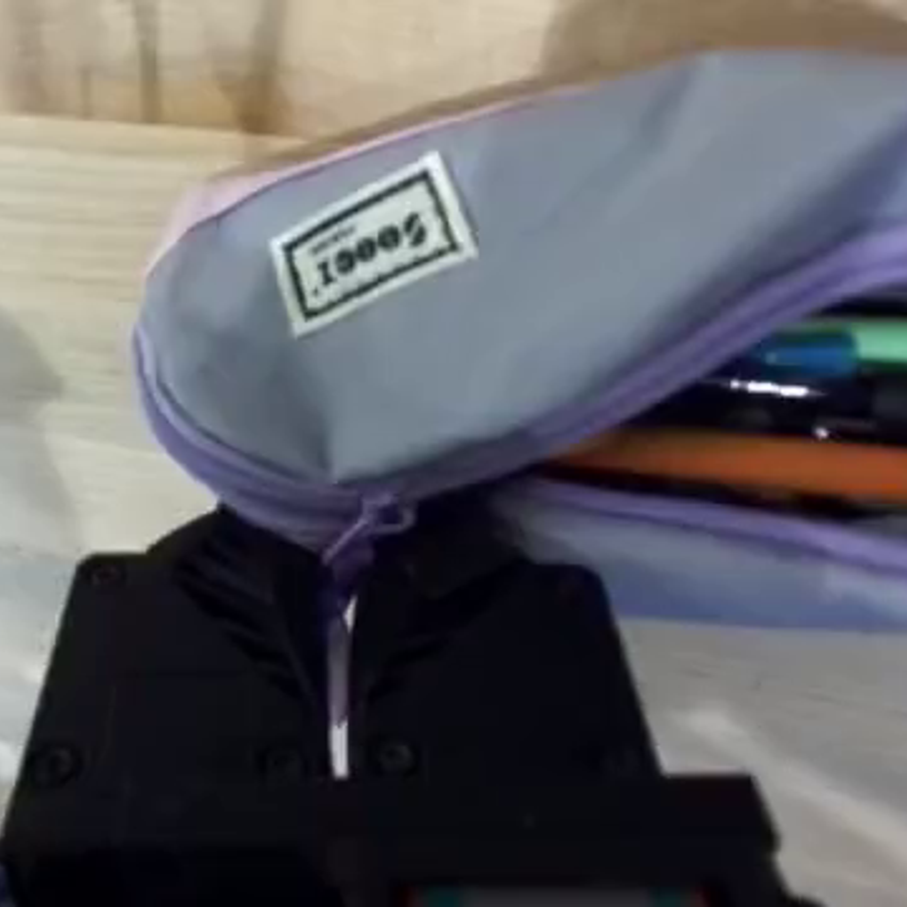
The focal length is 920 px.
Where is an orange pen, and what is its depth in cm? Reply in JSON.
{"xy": [772, 467], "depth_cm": 18.4}
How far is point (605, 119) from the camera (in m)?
0.176
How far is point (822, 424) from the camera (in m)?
0.185
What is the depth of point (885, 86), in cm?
16.0
